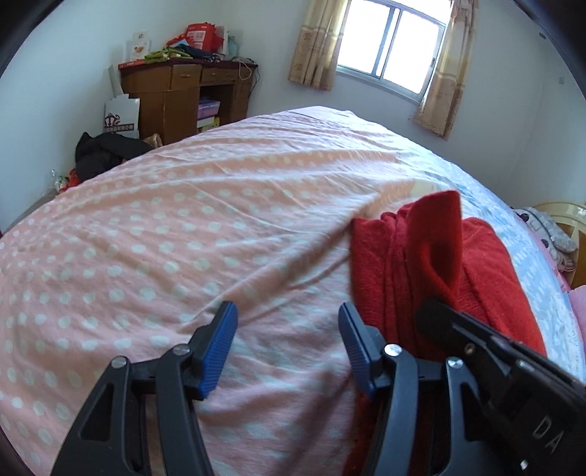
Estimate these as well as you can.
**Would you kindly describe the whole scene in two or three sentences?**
The view looks across a bed with a pale pink and white spotted sheet, with a bunched red cloth on it near a black gripper. Behind the bed, a brown wooden piece of furniture with items on top stands against a pale wall. A bright window with light-coloured curtains is on the far wall.

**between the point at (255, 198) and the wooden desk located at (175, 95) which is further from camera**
The wooden desk located at (175, 95).

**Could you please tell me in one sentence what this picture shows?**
A black gripper with blue-tipped fingers is next to a red cloth on a bed covered with a patterned sheet in a bedroom.

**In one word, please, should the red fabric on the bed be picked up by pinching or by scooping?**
Pinching

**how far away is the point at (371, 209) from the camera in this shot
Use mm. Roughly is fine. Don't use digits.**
Two hundred thirty-four millimetres.

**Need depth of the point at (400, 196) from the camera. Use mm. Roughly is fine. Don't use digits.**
Three hundred two millimetres.

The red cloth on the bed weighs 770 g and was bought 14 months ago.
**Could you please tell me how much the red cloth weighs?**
770 g

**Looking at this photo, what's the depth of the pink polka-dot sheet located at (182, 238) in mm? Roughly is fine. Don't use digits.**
One hundred forty-three millimetres.

